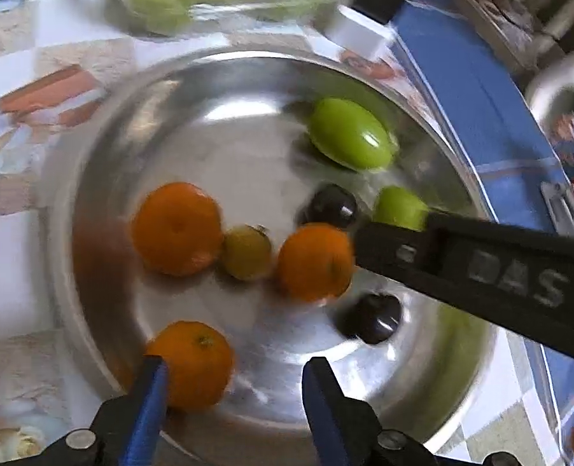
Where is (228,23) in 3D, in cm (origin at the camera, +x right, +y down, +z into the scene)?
(-3.7, -15.2, 25.1)

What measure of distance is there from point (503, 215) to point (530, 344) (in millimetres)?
104

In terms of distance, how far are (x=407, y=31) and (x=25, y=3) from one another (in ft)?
1.139

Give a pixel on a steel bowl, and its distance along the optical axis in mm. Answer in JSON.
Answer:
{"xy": [276, 464], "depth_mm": 141}

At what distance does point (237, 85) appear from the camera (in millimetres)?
216

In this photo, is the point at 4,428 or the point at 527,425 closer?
the point at 4,428

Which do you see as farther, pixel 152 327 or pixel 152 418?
pixel 152 327

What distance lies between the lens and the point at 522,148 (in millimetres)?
346

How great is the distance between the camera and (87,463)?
5.8 cm

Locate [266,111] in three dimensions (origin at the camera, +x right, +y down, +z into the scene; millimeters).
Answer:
(-11, -75, 233)

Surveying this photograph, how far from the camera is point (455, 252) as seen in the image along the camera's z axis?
0.252 feet

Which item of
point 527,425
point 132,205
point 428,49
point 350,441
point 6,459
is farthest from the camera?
point 428,49

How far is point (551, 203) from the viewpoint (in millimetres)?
331

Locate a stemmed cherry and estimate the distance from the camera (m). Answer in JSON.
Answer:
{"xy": [375, 317], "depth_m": 0.186}

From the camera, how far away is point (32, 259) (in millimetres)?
156

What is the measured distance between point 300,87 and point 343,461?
0.696 ft

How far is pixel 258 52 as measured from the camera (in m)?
0.210

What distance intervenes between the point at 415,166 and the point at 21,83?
0.255m

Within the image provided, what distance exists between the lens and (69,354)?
0.147 m
